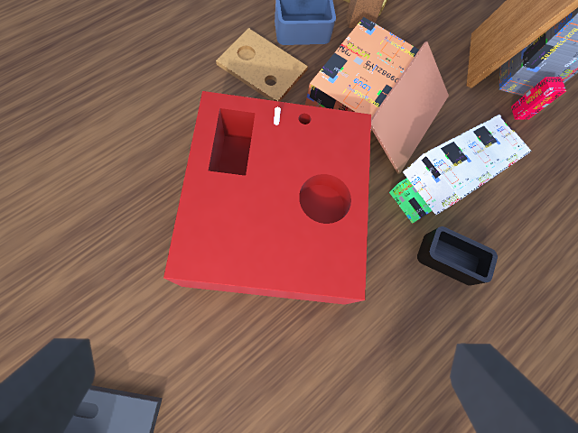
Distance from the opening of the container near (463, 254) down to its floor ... 2.6 cm
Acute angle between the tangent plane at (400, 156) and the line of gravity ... 49 degrees
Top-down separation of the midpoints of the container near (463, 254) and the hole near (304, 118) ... 22.6 cm
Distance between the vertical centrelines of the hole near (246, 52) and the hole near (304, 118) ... 15.9 cm
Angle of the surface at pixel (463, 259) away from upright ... 90 degrees
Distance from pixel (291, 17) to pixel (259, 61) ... 9.4 cm
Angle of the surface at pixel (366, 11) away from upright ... 0 degrees
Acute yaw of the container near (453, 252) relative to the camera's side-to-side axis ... 25 degrees
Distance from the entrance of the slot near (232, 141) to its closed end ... 5.7 cm
